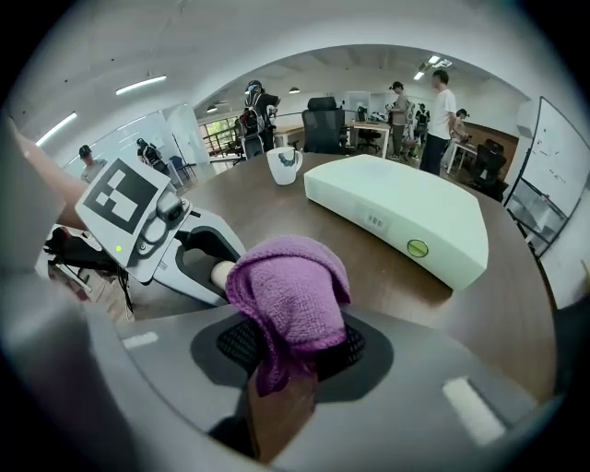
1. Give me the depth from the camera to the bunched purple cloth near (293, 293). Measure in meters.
0.070 meters
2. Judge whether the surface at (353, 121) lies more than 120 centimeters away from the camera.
yes
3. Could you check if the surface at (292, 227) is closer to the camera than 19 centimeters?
no
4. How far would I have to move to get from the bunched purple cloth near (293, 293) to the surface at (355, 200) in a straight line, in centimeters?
18.3 centimeters
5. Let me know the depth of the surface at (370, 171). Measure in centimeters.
25.7 centimeters
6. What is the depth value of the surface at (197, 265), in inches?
8.6 inches
